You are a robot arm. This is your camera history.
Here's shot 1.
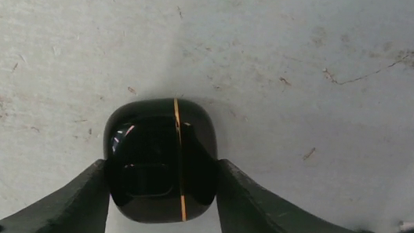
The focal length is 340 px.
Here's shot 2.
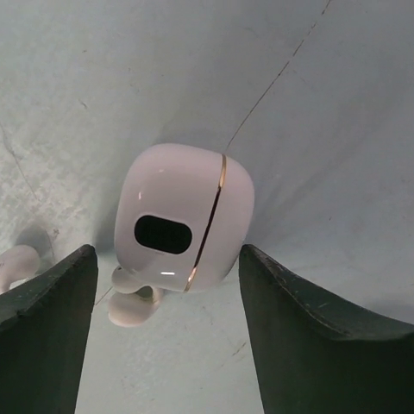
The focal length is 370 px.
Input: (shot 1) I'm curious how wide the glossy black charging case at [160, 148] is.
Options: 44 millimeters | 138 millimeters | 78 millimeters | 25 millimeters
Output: 44 millimeters
